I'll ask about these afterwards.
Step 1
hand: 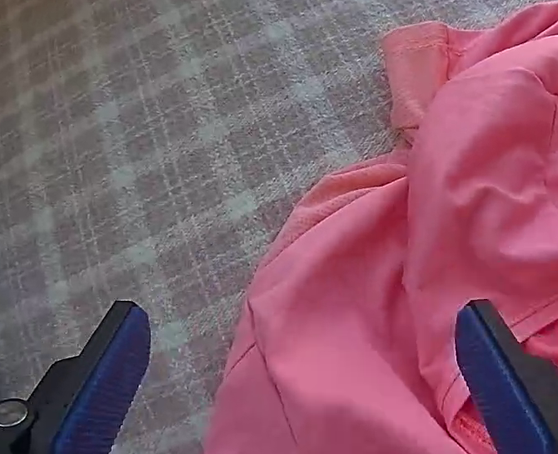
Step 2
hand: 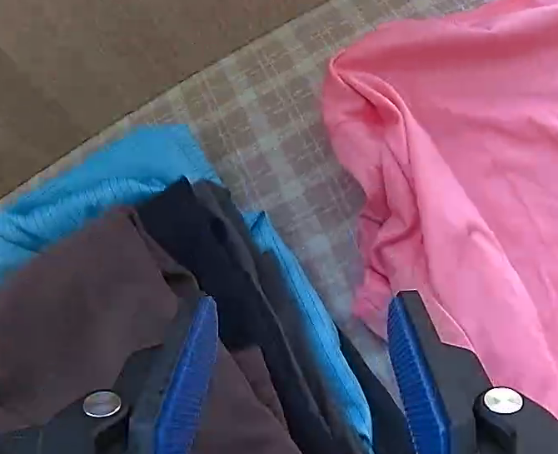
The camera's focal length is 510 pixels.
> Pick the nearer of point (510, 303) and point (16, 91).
point (510, 303)
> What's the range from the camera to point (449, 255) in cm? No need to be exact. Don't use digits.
twenty-four centimetres
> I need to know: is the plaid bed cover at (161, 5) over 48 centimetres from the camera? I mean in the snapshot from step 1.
no
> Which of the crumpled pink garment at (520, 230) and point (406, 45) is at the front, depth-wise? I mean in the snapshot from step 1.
the crumpled pink garment at (520, 230)
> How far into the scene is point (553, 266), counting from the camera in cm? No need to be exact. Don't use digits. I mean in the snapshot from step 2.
twenty-four centimetres
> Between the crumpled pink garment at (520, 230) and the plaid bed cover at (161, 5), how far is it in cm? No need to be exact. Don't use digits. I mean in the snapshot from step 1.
twenty-two centimetres
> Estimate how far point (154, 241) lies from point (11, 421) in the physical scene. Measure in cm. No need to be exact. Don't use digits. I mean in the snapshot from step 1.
fifteen centimetres
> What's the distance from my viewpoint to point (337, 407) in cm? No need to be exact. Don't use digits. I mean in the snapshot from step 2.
twenty-one centimetres
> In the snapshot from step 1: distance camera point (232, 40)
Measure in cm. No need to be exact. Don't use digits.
twenty-five centimetres
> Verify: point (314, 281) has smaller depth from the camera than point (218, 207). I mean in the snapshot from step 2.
no
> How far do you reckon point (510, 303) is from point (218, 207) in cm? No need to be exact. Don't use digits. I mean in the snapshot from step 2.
fifteen centimetres
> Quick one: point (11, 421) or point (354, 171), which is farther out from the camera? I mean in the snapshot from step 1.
point (354, 171)
